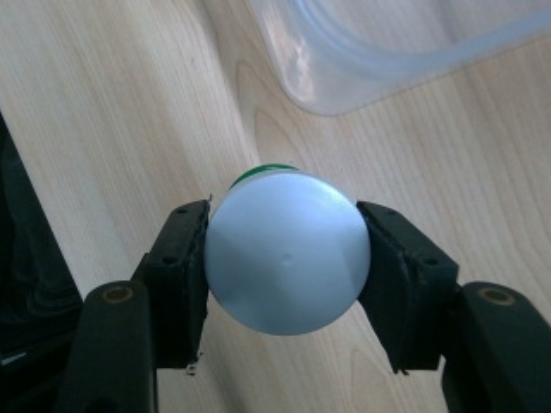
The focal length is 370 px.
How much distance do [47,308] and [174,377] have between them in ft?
0.548

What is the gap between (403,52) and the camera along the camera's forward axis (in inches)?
8.31

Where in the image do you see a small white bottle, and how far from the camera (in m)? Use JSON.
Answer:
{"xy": [284, 258], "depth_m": 0.088}

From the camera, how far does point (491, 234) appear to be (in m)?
0.221

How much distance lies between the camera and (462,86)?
0.215 metres

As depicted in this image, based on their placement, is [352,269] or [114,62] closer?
[352,269]

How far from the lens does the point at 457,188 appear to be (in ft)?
0.715

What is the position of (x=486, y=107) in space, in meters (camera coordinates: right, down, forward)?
(0.117, -0.055, 0.217)

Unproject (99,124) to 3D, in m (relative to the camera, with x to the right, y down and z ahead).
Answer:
(-0.098, -0.045, 0.200)

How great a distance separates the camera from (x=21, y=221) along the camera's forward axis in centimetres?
28.7

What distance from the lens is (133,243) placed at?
0.671 feet

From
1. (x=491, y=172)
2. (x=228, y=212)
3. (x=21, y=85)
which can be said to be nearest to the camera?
(x=228, y=212)

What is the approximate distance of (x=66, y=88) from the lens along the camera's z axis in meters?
0.197

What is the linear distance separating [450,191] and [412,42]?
8.6cm

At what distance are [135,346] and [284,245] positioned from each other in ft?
0.135

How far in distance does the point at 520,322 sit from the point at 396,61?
179 mm

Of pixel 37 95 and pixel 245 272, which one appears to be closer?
pixel 245 272

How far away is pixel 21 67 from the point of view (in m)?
0.195
